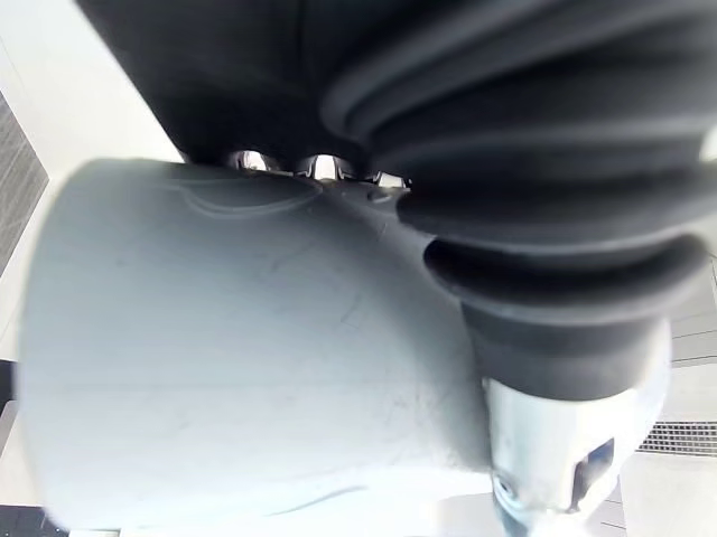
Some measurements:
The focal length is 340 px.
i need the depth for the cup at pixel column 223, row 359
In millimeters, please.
71
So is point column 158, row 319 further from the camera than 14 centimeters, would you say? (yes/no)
no
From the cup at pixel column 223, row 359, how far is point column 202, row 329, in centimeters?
0.8
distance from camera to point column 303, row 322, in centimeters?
7.4
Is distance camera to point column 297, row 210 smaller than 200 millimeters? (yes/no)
yes
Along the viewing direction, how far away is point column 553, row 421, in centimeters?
6.6
